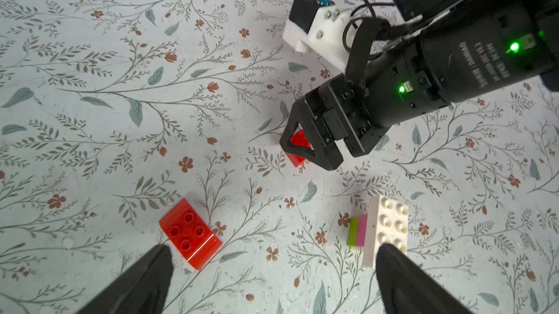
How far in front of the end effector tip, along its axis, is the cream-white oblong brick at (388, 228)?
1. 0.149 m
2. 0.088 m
2
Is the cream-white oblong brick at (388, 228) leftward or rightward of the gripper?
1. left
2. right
2
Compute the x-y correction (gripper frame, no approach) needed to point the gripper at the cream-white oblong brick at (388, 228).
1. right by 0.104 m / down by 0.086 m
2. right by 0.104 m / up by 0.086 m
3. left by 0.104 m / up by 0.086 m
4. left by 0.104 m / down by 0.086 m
1
